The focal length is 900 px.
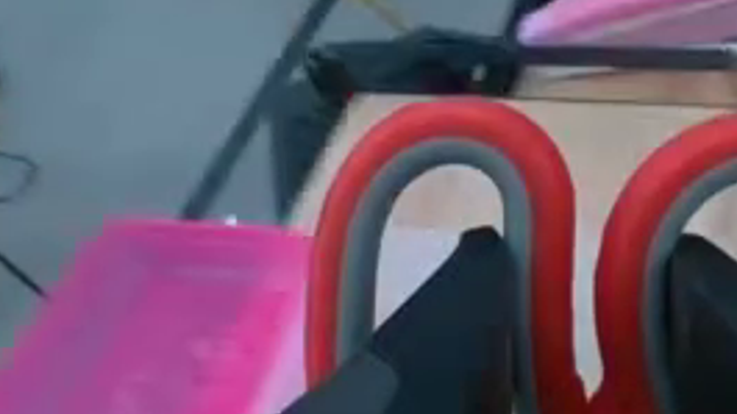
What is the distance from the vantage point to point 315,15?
2.23 m

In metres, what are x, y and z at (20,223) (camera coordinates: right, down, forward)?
(-0.773, 0.030, 2.192)

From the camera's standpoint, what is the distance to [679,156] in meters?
0.10

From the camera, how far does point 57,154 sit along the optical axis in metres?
2.29

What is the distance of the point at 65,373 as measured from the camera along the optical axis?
39.0 centimetres

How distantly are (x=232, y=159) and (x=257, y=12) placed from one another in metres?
0.49

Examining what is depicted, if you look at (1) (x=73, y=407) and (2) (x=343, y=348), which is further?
(1) (x=73, y=407)

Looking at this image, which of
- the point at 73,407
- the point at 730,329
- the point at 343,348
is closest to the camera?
the point at 730,329

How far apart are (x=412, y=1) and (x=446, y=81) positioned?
1524 mm

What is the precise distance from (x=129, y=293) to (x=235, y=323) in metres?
0.05

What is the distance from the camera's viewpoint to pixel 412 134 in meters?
0.10

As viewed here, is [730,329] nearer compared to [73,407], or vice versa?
[730,329]

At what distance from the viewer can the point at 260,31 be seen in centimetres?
227.5

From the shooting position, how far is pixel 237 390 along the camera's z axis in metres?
0.37

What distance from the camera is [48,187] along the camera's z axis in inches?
87.75

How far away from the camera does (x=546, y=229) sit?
9.8 cm

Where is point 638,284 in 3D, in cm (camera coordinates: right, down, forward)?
(3.0, 0.9, 9.7)

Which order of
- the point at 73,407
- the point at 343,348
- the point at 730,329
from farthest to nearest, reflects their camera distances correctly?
1. the point at 73,407
2. the point at 343,348
3. the point at 730,329

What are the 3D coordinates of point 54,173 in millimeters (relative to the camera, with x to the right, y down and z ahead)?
(-724, -86, 2249)

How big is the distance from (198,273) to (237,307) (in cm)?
2.2

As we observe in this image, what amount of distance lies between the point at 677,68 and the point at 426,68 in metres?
0.18

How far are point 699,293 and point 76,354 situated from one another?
344 millimetres
